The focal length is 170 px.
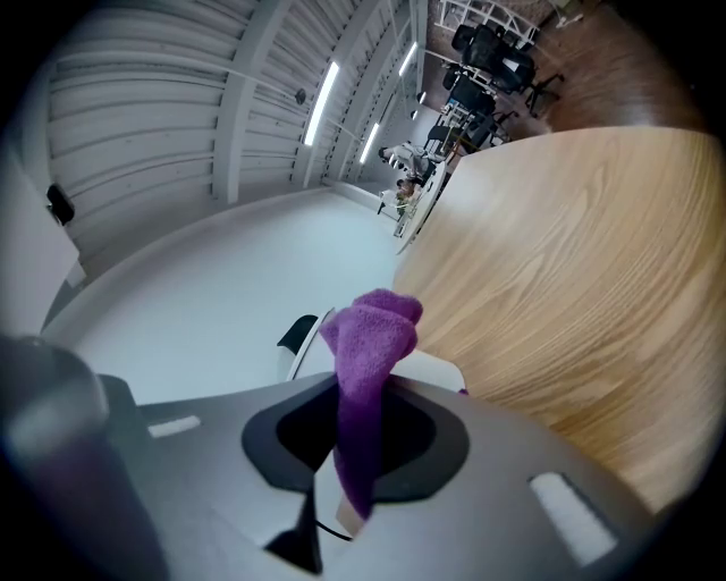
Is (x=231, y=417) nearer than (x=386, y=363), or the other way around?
(x=231, y=417)

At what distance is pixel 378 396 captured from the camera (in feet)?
0.27

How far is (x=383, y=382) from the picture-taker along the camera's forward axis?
0.09m

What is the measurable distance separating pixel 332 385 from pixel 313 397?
0.02 meters

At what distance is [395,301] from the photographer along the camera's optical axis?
10.4 centimetres

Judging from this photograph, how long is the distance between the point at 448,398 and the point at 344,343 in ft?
0.19

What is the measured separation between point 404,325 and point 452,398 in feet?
0.14

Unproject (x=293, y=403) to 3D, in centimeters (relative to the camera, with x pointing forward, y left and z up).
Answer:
(6.0, 2.8, -4.7)

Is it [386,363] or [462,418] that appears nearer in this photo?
[462,418]

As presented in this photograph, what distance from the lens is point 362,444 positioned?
0.08 metres

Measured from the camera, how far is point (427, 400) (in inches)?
2.54

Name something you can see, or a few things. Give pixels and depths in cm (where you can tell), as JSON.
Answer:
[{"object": "kettle", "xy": [441, 371]}, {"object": "cloth", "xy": [369, 364], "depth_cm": 8.4}]

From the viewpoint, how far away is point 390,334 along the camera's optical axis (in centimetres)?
8.9

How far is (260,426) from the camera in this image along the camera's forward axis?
0.04 metres

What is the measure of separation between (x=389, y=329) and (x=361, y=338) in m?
0.02

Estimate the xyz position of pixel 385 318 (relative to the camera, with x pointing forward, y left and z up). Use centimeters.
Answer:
(9.2, -1.3, -1.6)

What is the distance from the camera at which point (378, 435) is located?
0.262 ft
